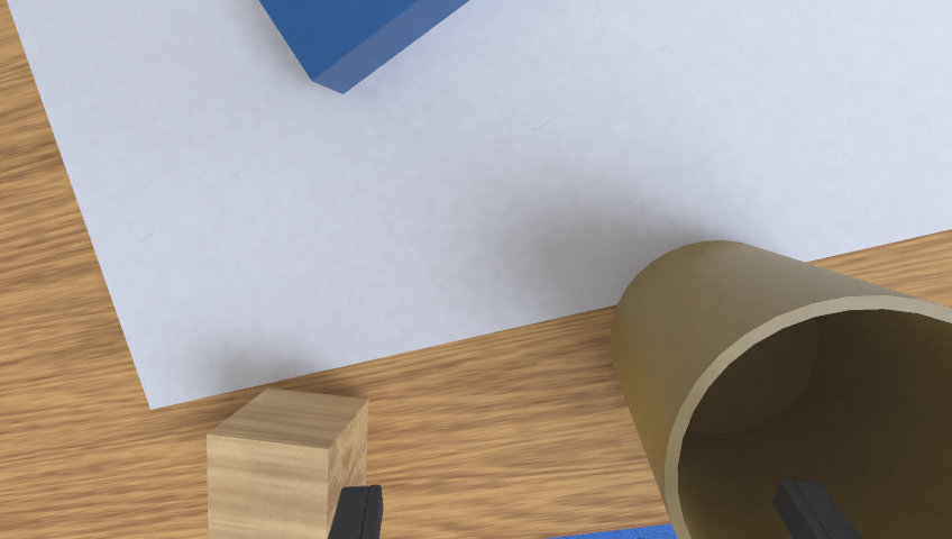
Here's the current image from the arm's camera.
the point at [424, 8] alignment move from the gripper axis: left 38 mm / up 85 mm
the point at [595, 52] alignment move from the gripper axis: right 29 mm / up 69 mm
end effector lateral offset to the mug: right 108 mm
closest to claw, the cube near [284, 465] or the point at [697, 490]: the point at [697, 490]
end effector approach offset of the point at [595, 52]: 154 mm
